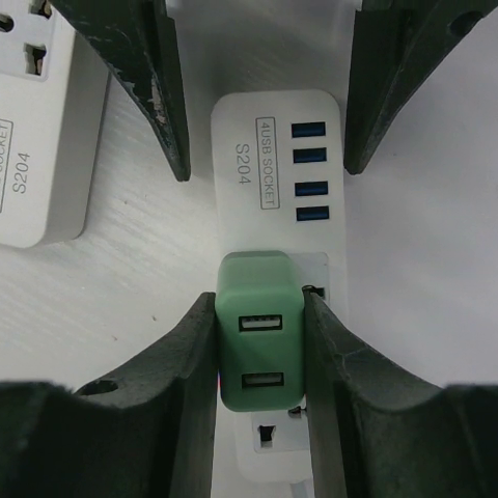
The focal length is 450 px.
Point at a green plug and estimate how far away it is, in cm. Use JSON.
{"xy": [260, 303], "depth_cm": 12.6}
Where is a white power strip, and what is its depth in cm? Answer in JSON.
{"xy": [22, 72], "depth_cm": 15.7}
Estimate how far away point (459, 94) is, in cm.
19.4
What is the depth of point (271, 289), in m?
0.127
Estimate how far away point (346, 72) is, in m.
0.191
